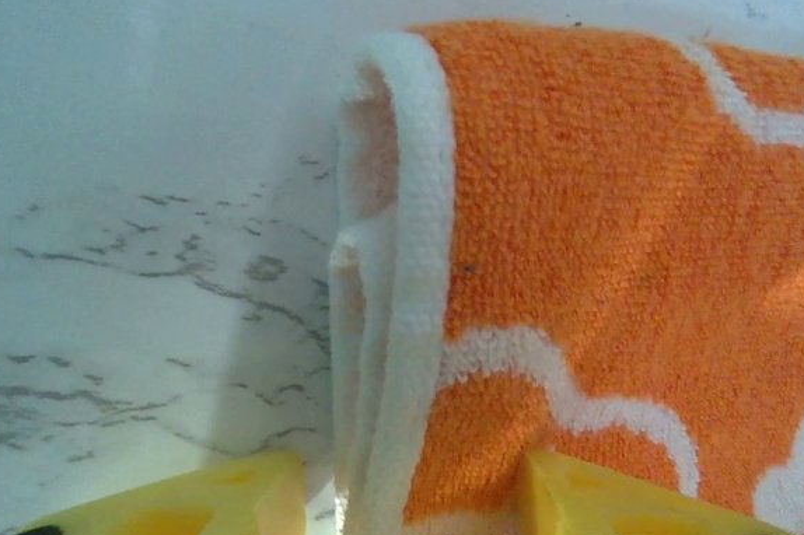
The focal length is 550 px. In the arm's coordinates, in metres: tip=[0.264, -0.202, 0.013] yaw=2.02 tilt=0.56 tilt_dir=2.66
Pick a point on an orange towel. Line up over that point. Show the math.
Orange towel: pixel (618, 252)
Spot straight below the gripper: (411, 476)
Error right in the image ≈ 0.028 m
Error up in the image ≈ 0.040 m
Image right, in the arm's axes = (cos(yaw), sin(yaw)) = (cos(2.02), sin(2.02)) = (-0.434, 0.901)
Image up, in the arm's axes = (-sin(yaw), cos(yaw)) = (-0.901, -0.434)
Move = error right * image right + error up * image up = 0.028 * (-0.434, 0.901) + 0.040 * (-0.901, -0.434) = (-0.048, 0.008) m
New position = tip + move = (0.264, -0.202) + (-0.048, 0.008) = (0.216, -0.194) m
Distance to move = sqrt((-0.048)^2 + 0.008^2) = 0.049 m
Already lined up (within 0.02 m)? 0.049 >= 0.02, so no
